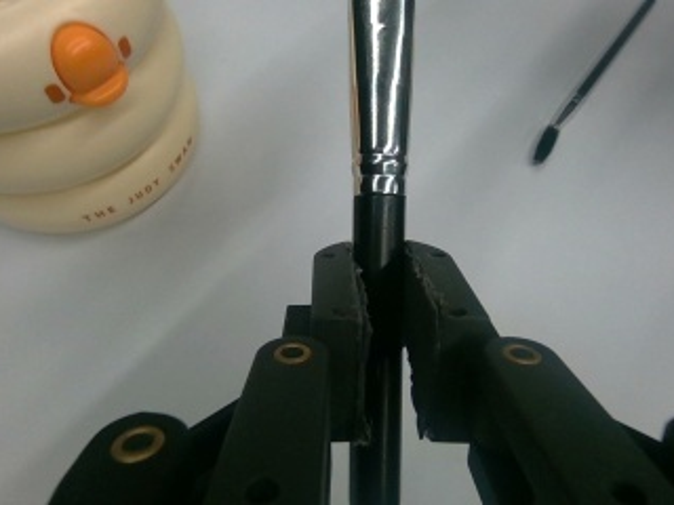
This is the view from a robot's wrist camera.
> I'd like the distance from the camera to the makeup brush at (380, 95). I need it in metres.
From the lens, the makeup brush at (380, 95) is about 0.09 meters away.
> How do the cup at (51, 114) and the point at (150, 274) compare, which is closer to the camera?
Of the point at (150, 274) and the cup at (51, 114), the one nearer the lens is the cup at (51, 114).
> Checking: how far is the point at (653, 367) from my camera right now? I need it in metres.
The point at (653, 367) has a depth from the camera of 0.20 meters.
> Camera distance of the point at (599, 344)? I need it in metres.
The point at (599, 344) lies at roughly 0.21 meters from the camera.
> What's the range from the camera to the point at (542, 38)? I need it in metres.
The camera is separated from the point at (542, 38) by 0.27 meters.
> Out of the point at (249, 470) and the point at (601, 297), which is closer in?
The nearer to the camera, of the point at (249, 470) and the point at (601, 297), is the point at (249, 470).
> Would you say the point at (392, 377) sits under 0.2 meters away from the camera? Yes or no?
yes
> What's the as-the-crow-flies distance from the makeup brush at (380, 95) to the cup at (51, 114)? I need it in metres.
Between the makeup brush at (380, 95) and the cup at (51, 114), the distance is 0.10 meters.
